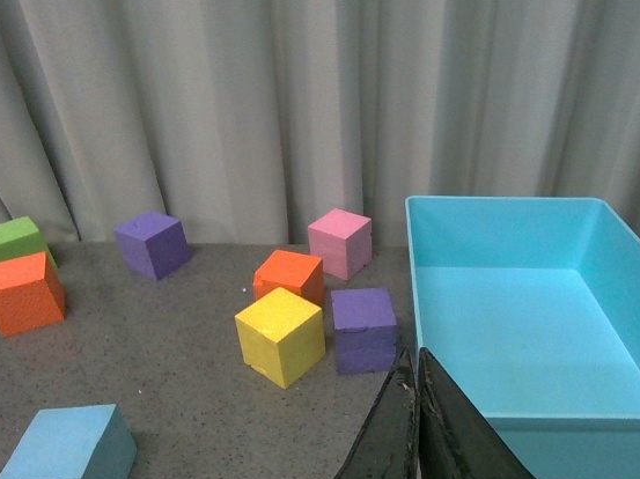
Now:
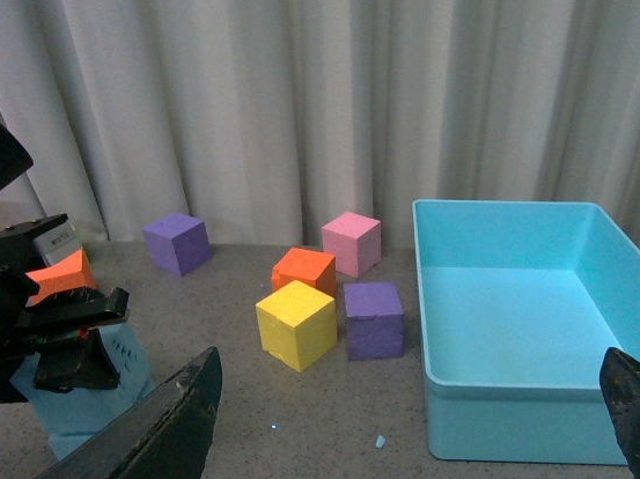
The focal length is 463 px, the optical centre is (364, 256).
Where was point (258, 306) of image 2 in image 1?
[238, 317]
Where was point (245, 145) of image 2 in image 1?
[224, 138]
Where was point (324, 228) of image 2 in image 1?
[311, 227]
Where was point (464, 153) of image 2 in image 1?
[460, 144]
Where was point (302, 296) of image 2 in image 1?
[286, 306]
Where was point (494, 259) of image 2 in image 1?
[493, 258]
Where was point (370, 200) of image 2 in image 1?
[360, 196]
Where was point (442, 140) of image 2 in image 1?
[436, 131]
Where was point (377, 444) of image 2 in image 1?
hidden
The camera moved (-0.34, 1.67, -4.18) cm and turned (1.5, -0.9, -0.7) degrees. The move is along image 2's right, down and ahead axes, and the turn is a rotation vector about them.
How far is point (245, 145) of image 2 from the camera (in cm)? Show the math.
Match in image 1: (224, 138)
Lens distortion: small
Without the rotation = (224, 138) rotated by (-1.5, 0.9, 0.7) degrees = (234, 150)
Disparity in x = 234 - 245 = -11 px
Pixels from centre = 234 - 364 = -130 px
Depth = (focal length * move right - pixels from centre * move ahead) / disparity = (463 * (-0.34) - (-130) * (-4.18)) / (-11) = (-157.42 - 543.4) / (-11) = -700.82 / (-11) = 63.7 cm
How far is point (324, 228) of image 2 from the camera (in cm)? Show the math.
Match in image 1: (311, 227)
Lens distortion: small
Without the rotation = (311, 227) rotated by (-1.5, 0.9, 0.7) degrees = (319, 239)
Disparity in y = 239 - 228 = 11 px
Pixels from centre = 239 - 256 = -17 px
Depth = (focal length * move down - pixels from centre * move ahead) / disparity = (463 * 1.67 - (-17) * (-4.18)) / 11 = (773.21 - 71.06) / 11 = 702.15 / 11 = 63.8 cm
